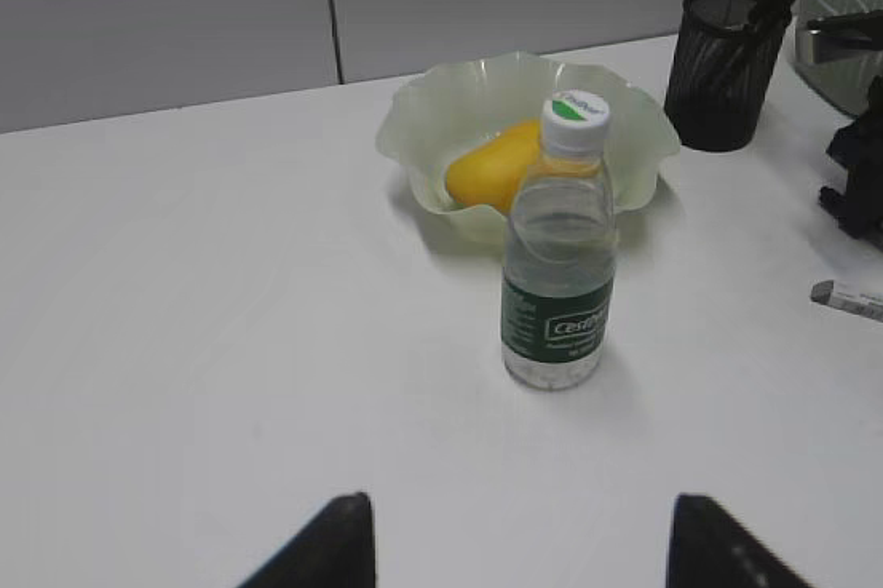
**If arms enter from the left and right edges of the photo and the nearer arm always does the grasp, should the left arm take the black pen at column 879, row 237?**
no

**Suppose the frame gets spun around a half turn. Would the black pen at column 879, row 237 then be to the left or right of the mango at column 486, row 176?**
left

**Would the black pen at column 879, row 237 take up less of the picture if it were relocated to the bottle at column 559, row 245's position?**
no

